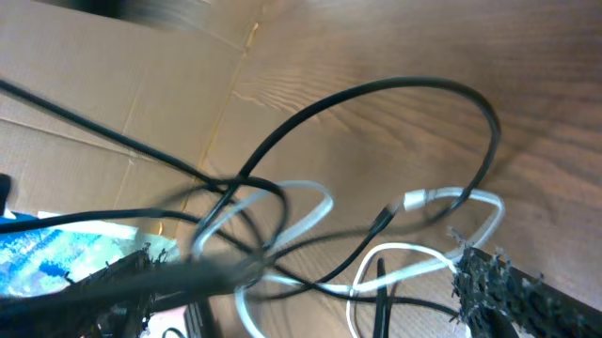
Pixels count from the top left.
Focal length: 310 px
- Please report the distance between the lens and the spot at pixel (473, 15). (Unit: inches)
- 10.9 inches
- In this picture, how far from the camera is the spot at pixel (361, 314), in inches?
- 11.1 inches
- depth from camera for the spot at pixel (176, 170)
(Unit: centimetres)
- 87.8 centimetres
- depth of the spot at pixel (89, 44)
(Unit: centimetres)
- 71.0 centimetres
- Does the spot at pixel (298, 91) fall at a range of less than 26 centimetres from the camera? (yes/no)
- no
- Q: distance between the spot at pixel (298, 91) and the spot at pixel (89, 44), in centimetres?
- 54.8 centimetres
